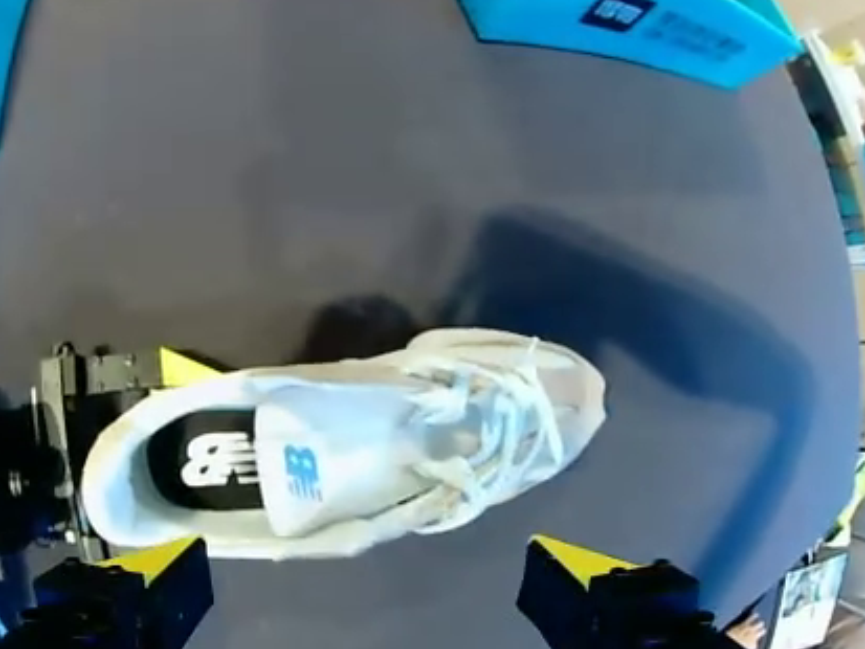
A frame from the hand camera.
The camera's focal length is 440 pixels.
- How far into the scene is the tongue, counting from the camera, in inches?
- The depth at the tongue is 7.3 in.
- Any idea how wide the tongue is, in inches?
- The true width of the tongue is 2.9 in.
